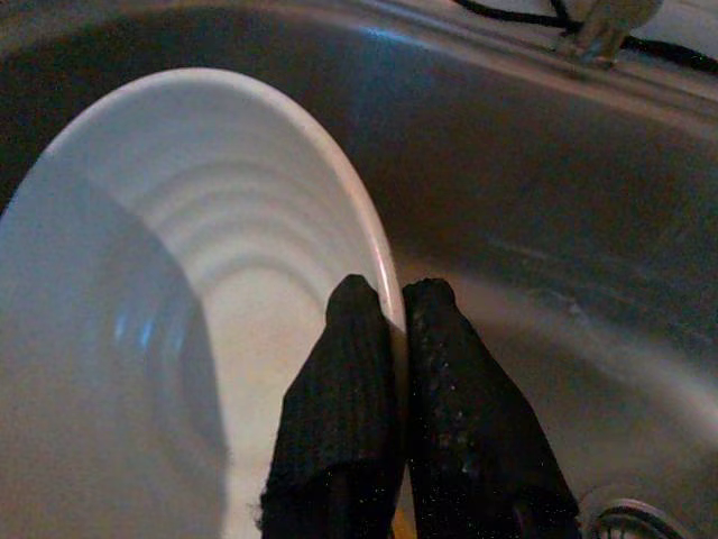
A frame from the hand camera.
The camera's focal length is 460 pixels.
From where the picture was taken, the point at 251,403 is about 143 millimetres away.
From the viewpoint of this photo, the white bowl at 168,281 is 159 millimetres away.
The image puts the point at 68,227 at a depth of 154 millimetres.
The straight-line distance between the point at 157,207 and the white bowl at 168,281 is 26 millimetres.
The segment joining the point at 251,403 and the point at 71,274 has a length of 80 millimetres.
